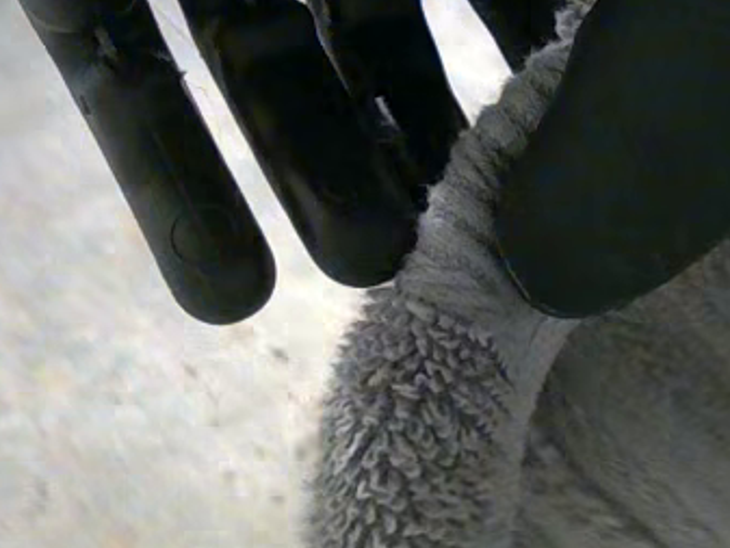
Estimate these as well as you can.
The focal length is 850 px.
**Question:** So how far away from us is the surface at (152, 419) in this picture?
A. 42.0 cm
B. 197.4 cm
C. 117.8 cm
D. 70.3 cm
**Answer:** D

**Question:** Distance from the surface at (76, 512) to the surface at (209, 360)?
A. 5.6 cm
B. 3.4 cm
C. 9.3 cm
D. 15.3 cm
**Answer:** D

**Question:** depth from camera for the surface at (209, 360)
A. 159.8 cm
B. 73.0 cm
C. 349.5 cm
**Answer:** B

